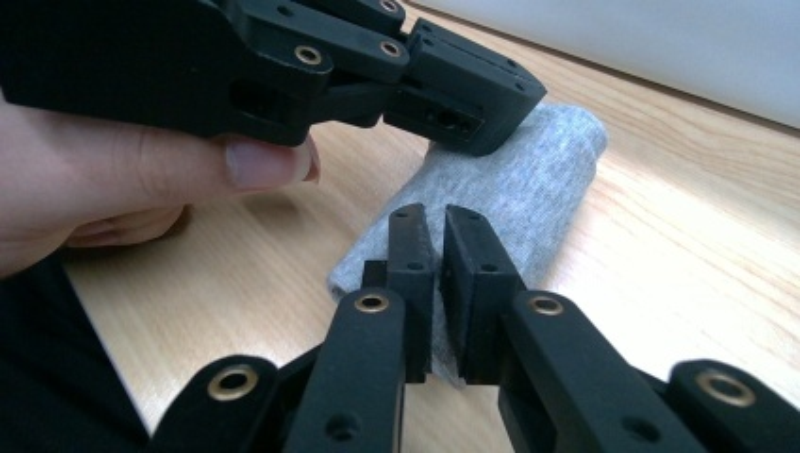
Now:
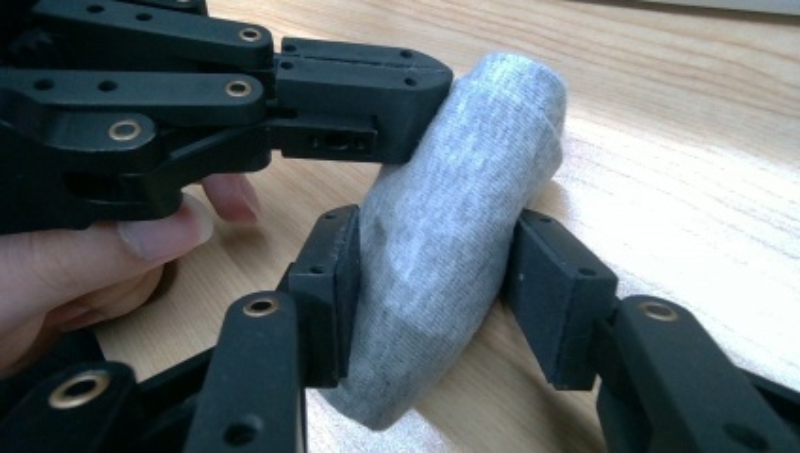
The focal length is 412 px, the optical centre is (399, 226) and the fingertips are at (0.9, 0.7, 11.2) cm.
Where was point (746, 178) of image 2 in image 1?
[662, 196]
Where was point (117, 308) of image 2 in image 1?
[134, 235]
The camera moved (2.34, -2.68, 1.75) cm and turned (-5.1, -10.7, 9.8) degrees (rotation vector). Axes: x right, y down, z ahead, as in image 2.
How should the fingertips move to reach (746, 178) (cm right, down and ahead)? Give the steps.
Match in image 1: (662, 196)
Lens distortion: small
Corrected for the turn = (662, 196) rotated by (5.1, 10.7, -9.8) degrees = (778, 91)
Shift in y = 91 - 178 = -87 px
Pixels from centre = 91 - 226 = -135 px
Depth = (focal length * move down - pixels from centre * move ahead) / shift = (412 * (-2.68) - (-135) * 1.75) / (-87) = (-1104.16 - (-236.25)) / (-87) = -867.91 / (-87) = 10.0 cm
Right of the camera = (x - centre x) * depth / focal length = (746 - 399) * 10.0 / 412 = 8.4 cm
Down from the camera = (y - centre y) * depth / focal length = (178 - 226) * 10.0 / 412 = -1.2 cm
From the fingertips = (right, down, depth) - fingertips = (8.4, -1.2, 10.0) - (0.9, 0.7, 11.2) = (7.5, -1.9, -1.2) cm
Between the fingers? no
